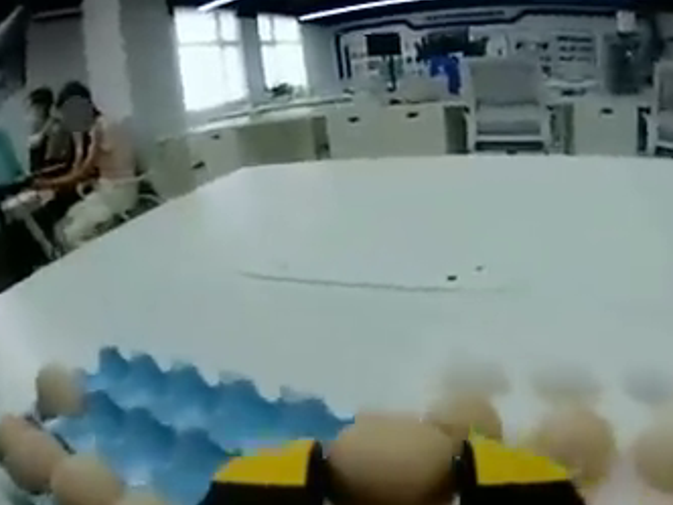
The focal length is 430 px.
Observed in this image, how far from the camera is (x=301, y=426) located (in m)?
0.222

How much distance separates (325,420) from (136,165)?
89.96 inches

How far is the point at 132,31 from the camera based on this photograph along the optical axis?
349.1cm

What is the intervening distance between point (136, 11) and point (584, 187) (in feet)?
14.580

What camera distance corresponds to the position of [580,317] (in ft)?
0.975

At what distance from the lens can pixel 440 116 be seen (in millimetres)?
2363

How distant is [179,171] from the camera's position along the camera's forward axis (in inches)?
140.41

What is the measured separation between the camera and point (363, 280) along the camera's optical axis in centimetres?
42.3

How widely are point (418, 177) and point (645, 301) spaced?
54.0 centimetres

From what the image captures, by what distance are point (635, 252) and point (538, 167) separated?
41.9 cm

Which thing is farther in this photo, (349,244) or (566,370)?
(349,244)

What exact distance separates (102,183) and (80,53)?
313.9cm

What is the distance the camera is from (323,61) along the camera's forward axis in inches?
243.33

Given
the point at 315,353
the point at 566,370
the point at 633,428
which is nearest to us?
the point at 633,428

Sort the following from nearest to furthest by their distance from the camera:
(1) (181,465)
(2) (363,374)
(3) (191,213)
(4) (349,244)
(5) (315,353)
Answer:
(1) (181,465) < (2) (363,374) < (5) (315,353) < (4) (349,244) < (3) (191,213)

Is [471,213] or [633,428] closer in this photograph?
[633,428]

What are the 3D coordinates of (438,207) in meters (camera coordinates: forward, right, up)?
(0.603, 0.148, 0.065)

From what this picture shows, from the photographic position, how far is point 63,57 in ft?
12.361

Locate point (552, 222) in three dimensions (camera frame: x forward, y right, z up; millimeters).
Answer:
(485, 269, 38)

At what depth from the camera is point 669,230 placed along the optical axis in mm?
405

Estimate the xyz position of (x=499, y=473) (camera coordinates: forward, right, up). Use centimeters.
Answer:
(8.2, 3.5, -5.1)

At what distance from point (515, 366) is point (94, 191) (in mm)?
2526

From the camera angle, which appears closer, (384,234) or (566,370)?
(566,370)
